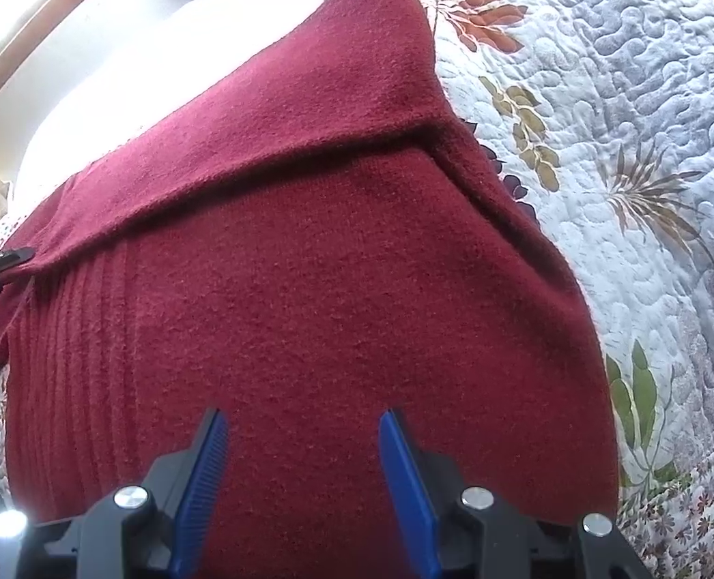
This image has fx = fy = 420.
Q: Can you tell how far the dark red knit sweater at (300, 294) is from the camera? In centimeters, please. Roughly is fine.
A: 21 centimeters
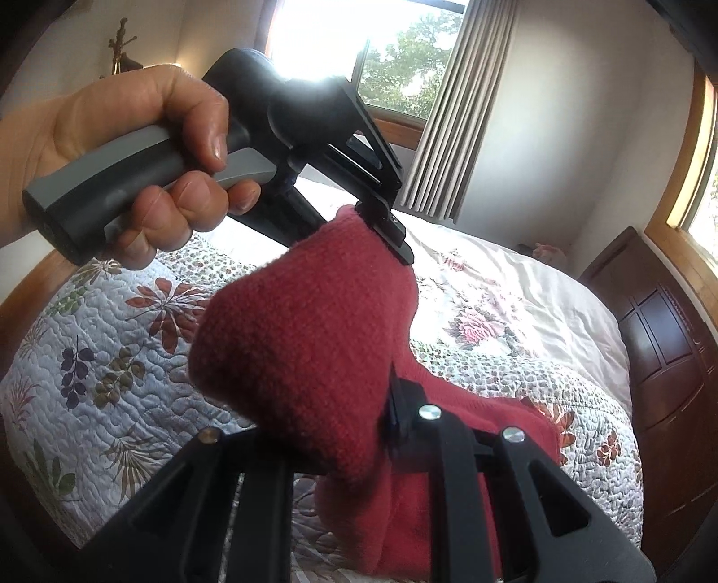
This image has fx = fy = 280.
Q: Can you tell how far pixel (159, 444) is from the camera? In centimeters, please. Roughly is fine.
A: 21 centimeters
